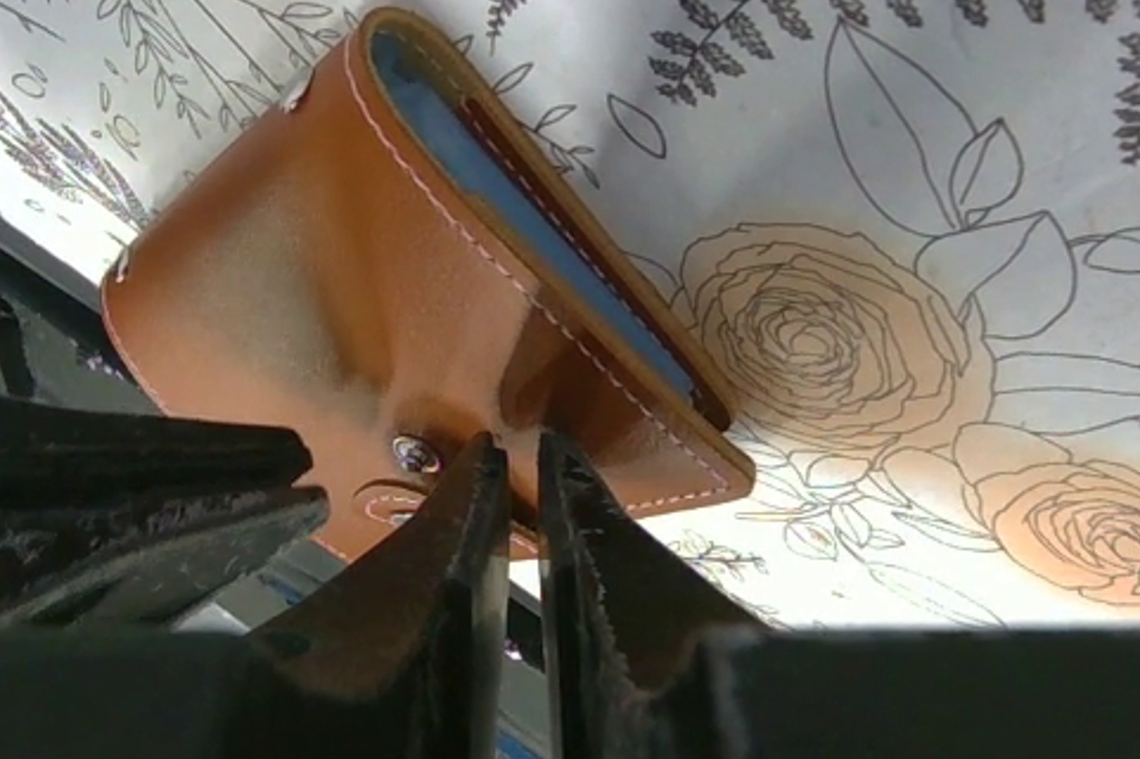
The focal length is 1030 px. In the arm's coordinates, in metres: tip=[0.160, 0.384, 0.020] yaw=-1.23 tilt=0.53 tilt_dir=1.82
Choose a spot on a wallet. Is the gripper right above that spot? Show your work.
Wallet: pixel (375, 295)
Spot straight below the gripper: (528, 443)
Offset right in the picture ≈ -0.024 m
Offset up in the picture ≈ 0.020 m
Picture right, in the arm's axes = (cos(yaw), sin(yaw)) = (cos(-1.23), sin(-1.23)) = (0.334, -0.942)
Picture up, in the arm's axes = (-sin(yaw), cos(yaw)) = (0.942, 0.334)
Move = offset right × picture right + offset up × picture up = -0.024 × (0.334, -0.942) + 0.020 × (0.942, 0.334) = (0.011, 0.029) m
Goal = tip + move = (0.160, 0.384) + (0.011, 0.029) = (0.171, 0.413) m
Length of the move = √(0.011² + 0.029²) = 0.031 m
Lined up (within 0.02 m)? 0.031 ≥ 0.02, so no
